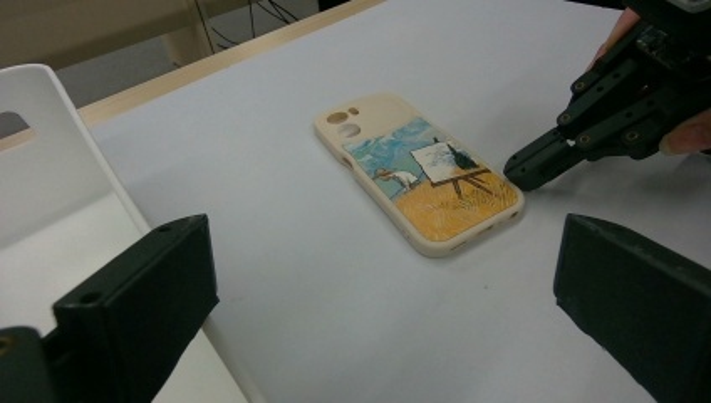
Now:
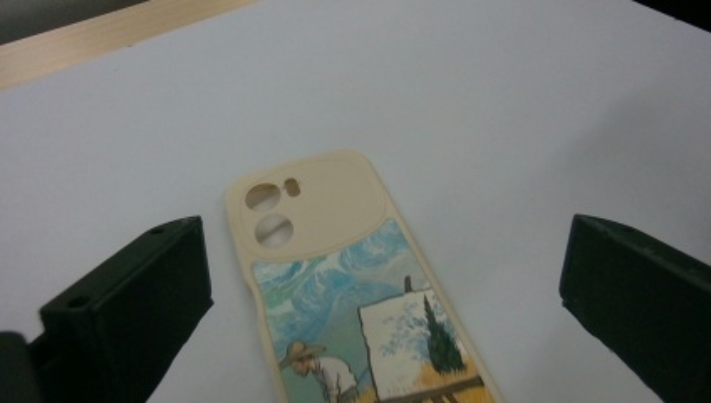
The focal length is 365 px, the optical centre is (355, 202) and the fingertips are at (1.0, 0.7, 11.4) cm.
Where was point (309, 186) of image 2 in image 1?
[363, 109]
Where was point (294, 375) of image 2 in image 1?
[382, 181]
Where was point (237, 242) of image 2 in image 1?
[328, 138]
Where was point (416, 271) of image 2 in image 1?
[439, 134]
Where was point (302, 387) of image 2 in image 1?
[388, 184]
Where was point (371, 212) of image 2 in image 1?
[404, 115]
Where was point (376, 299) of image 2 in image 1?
[419, 147]
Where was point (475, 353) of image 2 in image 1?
[482, 160]
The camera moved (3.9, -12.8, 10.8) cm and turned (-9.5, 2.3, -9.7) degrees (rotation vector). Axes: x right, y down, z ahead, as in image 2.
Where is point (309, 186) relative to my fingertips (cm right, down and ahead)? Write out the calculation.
In image 1: (363, 109)
Lens distortion: small
Without the rotation = (363, 109) rotated by (9.5, -2.3, 9.7) degrees = (370, 43)
Parallax in y = 43 - 186 = -143 px
Pixels from centre = 43 - 202 = -159 px
Depth = (focal length * move down - pixels from centre * move ahead) / parallax = (365 * (-12.8) - (-159) * 10.8) / (-143) = (-4672 - (-1717.2)) / (-143) = -2954.8 / (-143) = 20.7 cm
Right of the camera = (x - centre x) * depth / focal length = (309 - 355) * 20.7 / 365 = -2.6 cm
Down from the camera = (y - centre y) * depth / focal length = (186 - 202) * 20.7 / 365 = -0.9 cm
Offset = (right, down, depth) - fingertips = (-2.6, -0.9, 20.7) - (1.0, 0.7, 11.4) = (-3.6, -1.6, 9.3) cm
Would the fingertips close on that exact spot? no
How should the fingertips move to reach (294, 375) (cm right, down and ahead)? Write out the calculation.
In image 1: (382, 181)
Lens distortion: small
Without the rotation = (382, 181) rotated by (9.5, -2.3, 9.7) degrees = (376, 123)
Parallax in y = 123 - 375 = -252 px
Pixels from centre = 123 - 202 = -79 px
Depth = (focal length * move down - pixels from centre * move ahead) / parallax = (365 * (-12.8) - (-79) * 10.8) / (-252) = (-4672 - (-853.2)) / (-252) = -3818.8 / (-252) = 15.2 cm
Right of the camera = (x - centre x) * depth / focal length = (294 - 355) * 15.2 / 365 = -2.5 cm
Down from the camera = (y - centre y) * depth / focal length = (375 - 202) * 15.2 / 365 = 7.2 cm
Offset = (right, down, depth) - fingertips = (-2.5, 7.2, 15.2) - (1.0, 0.7, 11.4) = (-3.5, 6.5, 3.8) cm
Would the fingertips close on that exact spot? no
